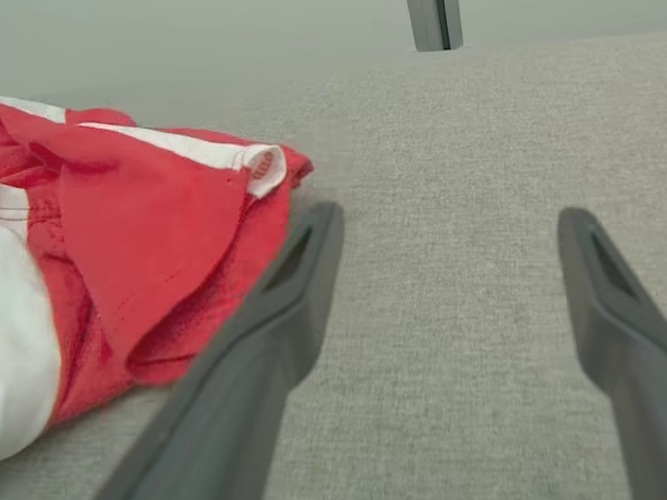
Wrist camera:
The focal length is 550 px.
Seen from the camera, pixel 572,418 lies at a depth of 15.7 cm.
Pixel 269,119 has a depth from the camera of 34.9 cm.
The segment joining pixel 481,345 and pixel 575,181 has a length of 9.6 cm.
